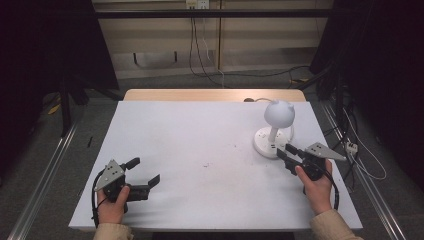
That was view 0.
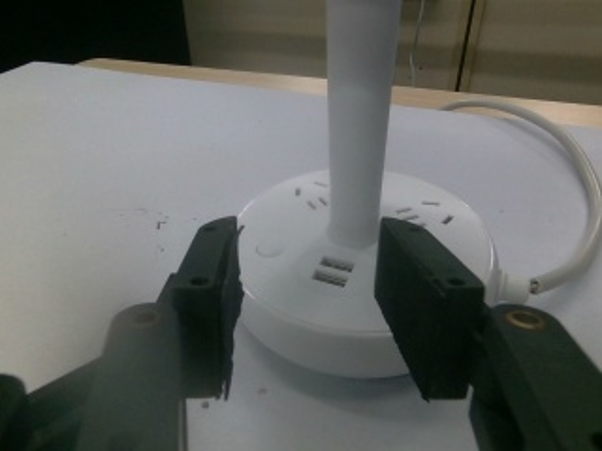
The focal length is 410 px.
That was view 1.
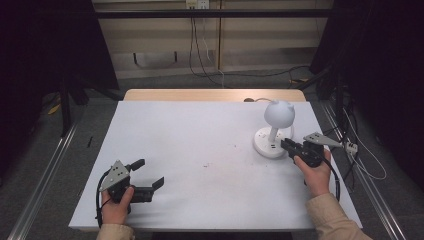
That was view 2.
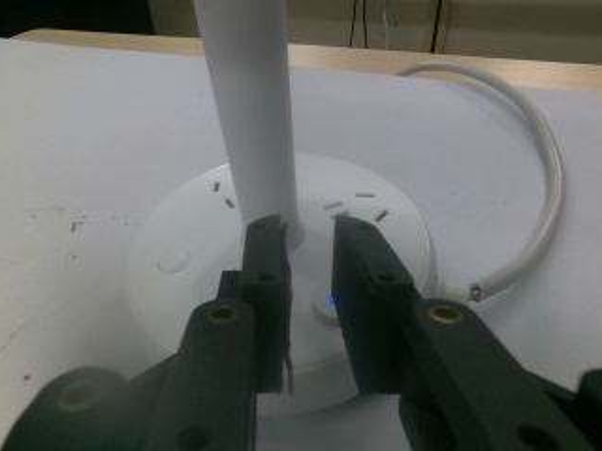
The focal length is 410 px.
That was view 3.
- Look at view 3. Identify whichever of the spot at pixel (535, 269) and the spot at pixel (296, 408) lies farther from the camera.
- the spot at pixel (535, 269)
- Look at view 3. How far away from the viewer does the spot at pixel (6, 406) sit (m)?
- 0.141 metres
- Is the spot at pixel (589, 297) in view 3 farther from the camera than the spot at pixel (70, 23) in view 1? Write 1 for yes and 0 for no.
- 0
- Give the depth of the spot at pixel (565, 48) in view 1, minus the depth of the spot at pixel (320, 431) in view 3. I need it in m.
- 1.089 metres
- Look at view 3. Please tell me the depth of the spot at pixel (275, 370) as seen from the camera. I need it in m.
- 0.081 metres
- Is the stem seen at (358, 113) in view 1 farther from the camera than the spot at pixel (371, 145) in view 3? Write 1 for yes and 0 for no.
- 0
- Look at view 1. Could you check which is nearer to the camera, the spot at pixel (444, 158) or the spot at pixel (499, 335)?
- the spot at pixel (499, 335)
